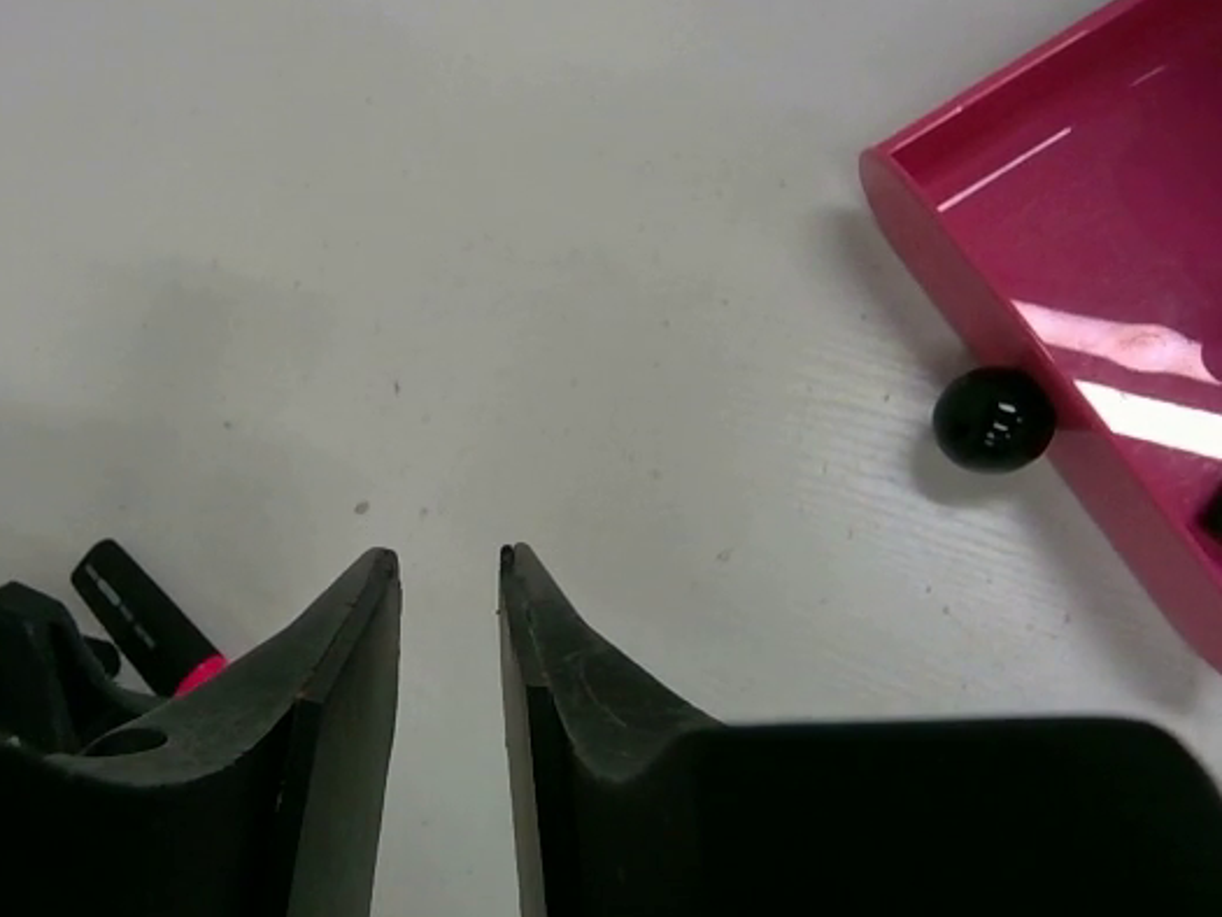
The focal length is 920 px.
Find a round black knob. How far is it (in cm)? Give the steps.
Pixel: (992, 417)
Edge pixels: (995, 368), (995, 471)
Apparent size = 471 − 368 = 103 px
Real size ≈ 2.8 cm
Distance from the camera = focal length × real size / apparent size = 920 × 2.8 / 103 = 25.0 cm
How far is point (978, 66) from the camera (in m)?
0.306
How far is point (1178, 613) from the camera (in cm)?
24.2
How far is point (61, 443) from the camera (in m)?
0.390
